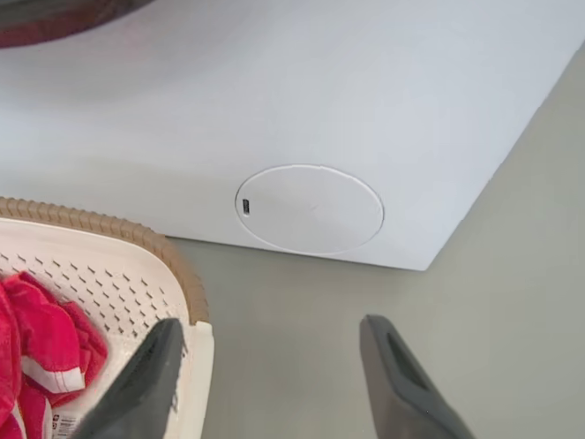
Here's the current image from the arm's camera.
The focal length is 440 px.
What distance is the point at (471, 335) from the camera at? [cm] 36.9
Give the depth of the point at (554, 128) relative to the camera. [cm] 49.5
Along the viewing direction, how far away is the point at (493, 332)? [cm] 37.1
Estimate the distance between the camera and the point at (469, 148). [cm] 25.4
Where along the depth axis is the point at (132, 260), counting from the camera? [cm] 25.6
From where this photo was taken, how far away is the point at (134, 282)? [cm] 27.4
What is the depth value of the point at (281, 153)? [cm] 27.2
